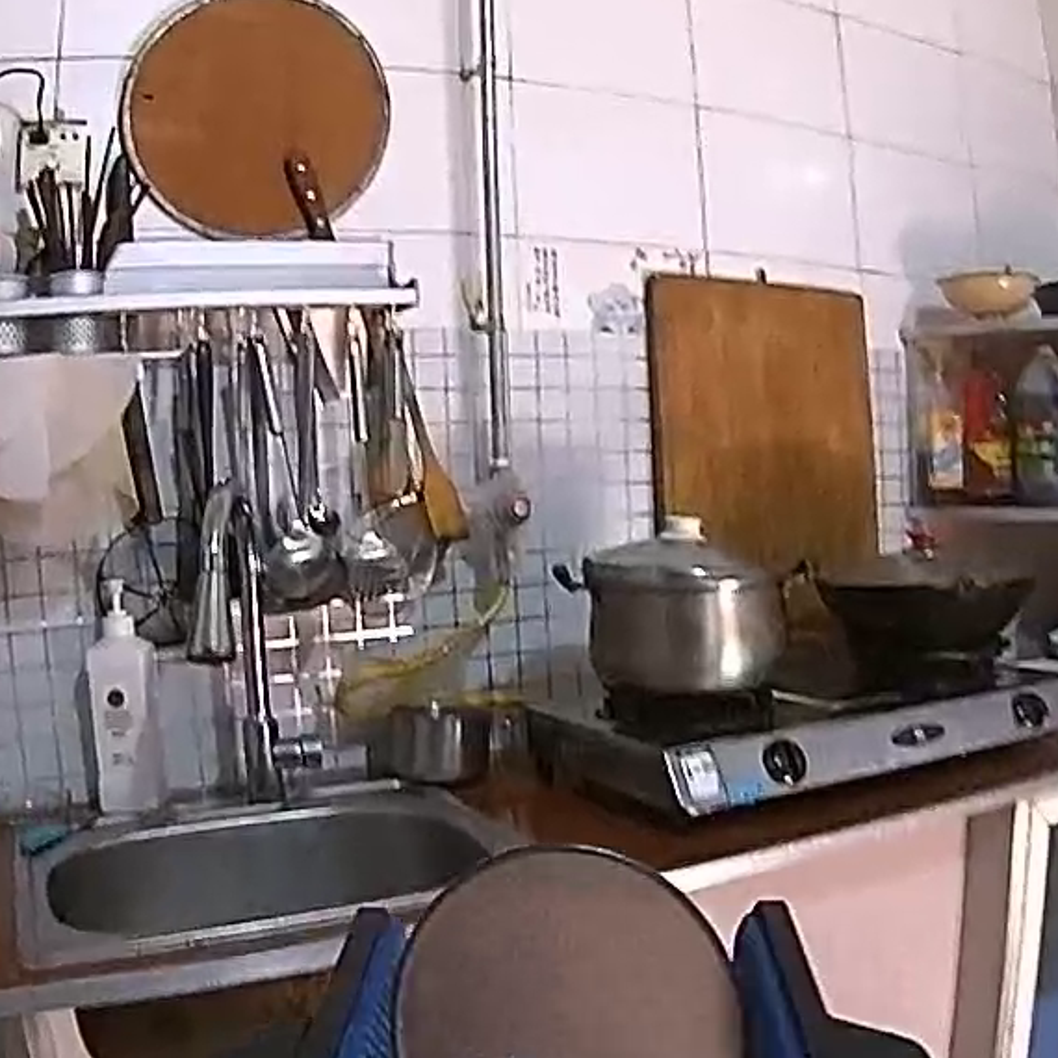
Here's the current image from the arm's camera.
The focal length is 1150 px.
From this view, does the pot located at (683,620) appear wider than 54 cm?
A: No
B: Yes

A: No

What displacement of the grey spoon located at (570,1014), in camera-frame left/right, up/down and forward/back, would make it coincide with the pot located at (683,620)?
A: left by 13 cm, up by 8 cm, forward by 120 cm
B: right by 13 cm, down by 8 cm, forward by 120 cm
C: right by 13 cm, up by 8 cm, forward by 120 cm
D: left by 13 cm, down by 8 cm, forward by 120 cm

C: right by 13 cm, up by 8 cm, forward by 120 cm

